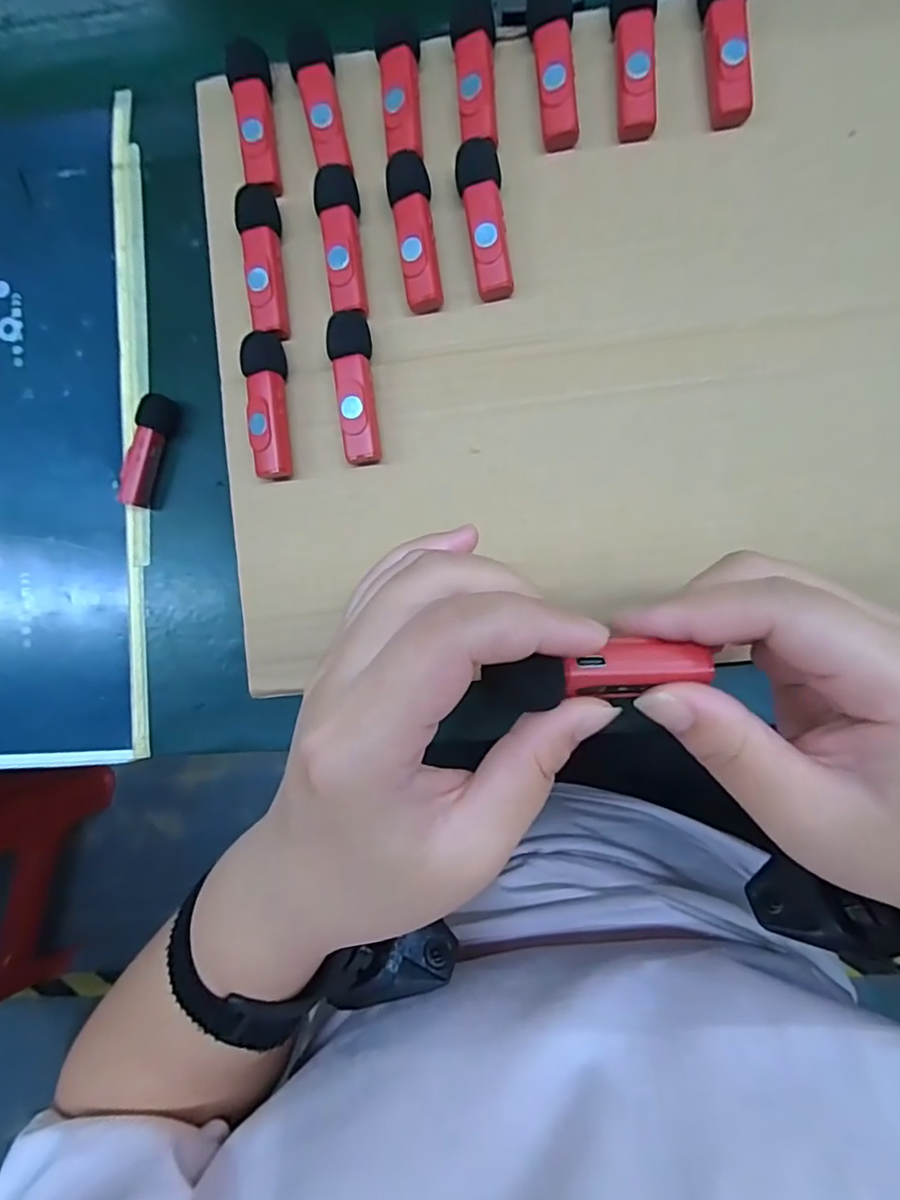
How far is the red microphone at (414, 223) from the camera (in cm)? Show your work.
Edges: (402, 150), (423, 315)
Physical span across the view: about 7.4 cm
Span in the image = sqrt((423 - 402)^2 + (315 - 150)^2) = 166 px
Focal length: about 580 px
Distance = focal length * physical span / span in the image = 580 * 7.4 / 166 = 25.9 cm
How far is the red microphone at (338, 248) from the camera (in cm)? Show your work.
Edges: (330, 165), (354, 310)
Physical span across the view: about 6.6 cm
Span in the image = sqrt((354 - 330)^2 + (310 - 165)^2) = 147 px
Distance = focal length * physical span / span in the image = 580 * 6.6 / 147 = 26.0 cm
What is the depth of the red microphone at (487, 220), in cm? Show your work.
Edges: (472, 139), (497, 301)
Physical span across the view: about 7.2 cm
Span in the image = sqrt((497 - 472)^2 + (301 - 139)^2) = 164 px
Distance = focal length * physical span / span in the image = 580 * 7.2 / 164 = 25.5 cm
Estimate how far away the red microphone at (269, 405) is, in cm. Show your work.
Edges: (260, 332), (277, 481)
Physical span across the view: about 6.8 cm
Span in the image = sqrt((277 - 260)^2 + (481 - 332)^2) = 150 px
Distance = focal length * physical span / span in the image = 580 * 6.8 / 150 = 26.3 cm
